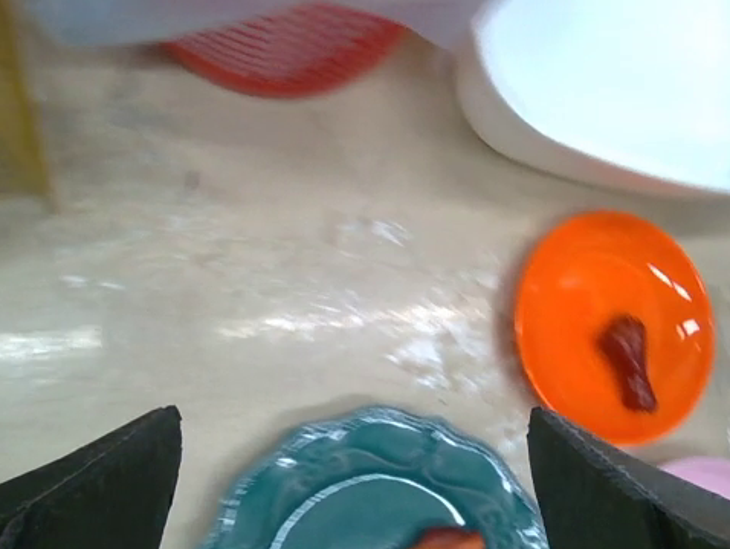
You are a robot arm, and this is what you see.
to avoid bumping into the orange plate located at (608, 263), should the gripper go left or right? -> left
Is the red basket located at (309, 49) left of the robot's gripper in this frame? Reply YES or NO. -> YES.
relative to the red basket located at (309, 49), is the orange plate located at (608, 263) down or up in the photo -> down
